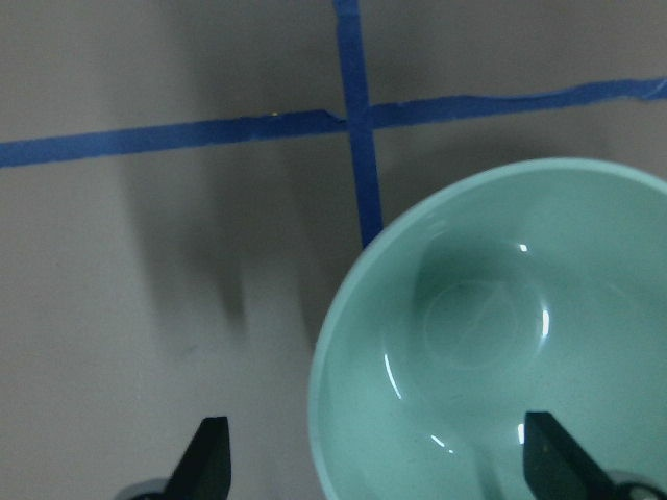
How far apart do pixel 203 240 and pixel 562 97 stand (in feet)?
0.53

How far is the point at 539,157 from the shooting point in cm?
20.6

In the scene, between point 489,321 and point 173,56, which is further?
point 489,321

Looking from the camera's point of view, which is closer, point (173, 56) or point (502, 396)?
point (173, 56)

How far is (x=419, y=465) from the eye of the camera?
19.4cm

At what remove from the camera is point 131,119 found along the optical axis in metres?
0.19

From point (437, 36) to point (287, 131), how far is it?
71 mm

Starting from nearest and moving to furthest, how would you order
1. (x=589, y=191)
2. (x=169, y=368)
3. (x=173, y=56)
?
(x=589, y=191) → (x=173, y=56) → (x=169, y=368)

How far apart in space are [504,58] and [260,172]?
11.0 centimetres

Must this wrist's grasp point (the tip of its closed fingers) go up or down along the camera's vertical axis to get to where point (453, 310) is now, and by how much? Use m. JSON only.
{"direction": "up", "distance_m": 0.032}

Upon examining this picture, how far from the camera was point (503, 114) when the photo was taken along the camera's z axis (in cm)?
20.0

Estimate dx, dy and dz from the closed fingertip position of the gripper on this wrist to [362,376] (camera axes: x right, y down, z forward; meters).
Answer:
(-0.002, -0.009, 0.028)

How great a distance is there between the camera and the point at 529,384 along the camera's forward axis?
0.21 metres

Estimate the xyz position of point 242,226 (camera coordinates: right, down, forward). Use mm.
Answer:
(-39, -10, 199)

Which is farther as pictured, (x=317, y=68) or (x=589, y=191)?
(x=317, y=68)

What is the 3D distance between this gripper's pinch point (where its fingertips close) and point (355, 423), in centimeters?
2.1

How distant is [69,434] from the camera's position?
0.21m

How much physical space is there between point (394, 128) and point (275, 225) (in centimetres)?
6.3

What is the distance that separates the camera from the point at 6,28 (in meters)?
0.18

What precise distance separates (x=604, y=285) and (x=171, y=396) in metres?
0.18

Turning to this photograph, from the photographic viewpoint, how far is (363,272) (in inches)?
5.64

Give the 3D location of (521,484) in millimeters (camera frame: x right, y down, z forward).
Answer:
(75, 94, 194)

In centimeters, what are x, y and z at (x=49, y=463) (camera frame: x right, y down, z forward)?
(-12.5, 9.2, 20.9)

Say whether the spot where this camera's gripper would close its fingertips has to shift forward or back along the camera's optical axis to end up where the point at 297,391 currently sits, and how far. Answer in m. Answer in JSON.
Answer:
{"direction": "forward", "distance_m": 0.054}

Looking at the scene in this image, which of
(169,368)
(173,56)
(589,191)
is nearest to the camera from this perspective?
(589,191)

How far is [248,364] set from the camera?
210 mm

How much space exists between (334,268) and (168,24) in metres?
0.12
